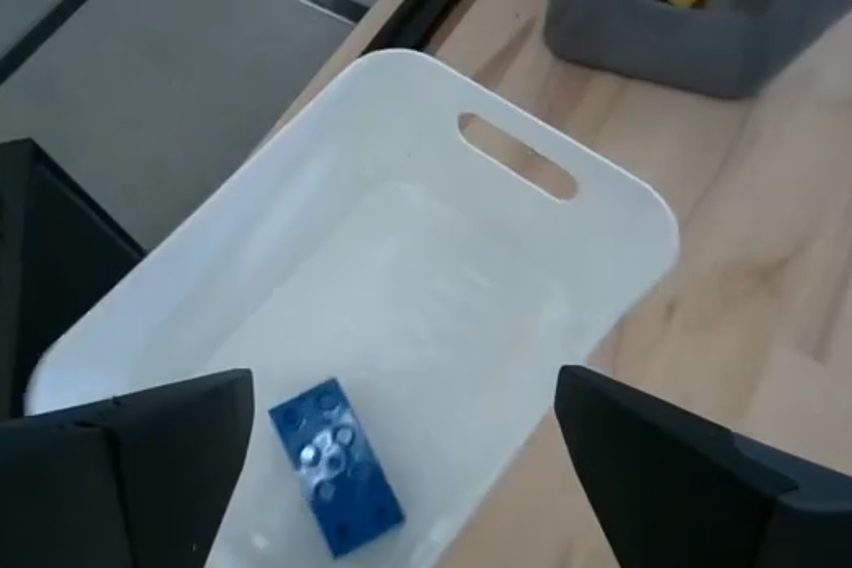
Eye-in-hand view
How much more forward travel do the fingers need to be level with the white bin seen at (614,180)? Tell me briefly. 9.2 cm or so.
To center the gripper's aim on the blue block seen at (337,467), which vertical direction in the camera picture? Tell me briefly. In the picture, down.
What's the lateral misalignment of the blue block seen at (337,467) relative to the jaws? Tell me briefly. Just about 1.8 cm left.
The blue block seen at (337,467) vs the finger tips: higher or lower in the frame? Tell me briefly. The blue block seen at (337,467) is lower in the frame.
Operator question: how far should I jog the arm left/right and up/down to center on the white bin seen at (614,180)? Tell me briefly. Move the gripper 8.0 cm right and 3.1 cm up.
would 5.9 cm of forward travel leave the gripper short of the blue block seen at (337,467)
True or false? true
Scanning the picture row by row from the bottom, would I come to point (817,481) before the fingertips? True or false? True.
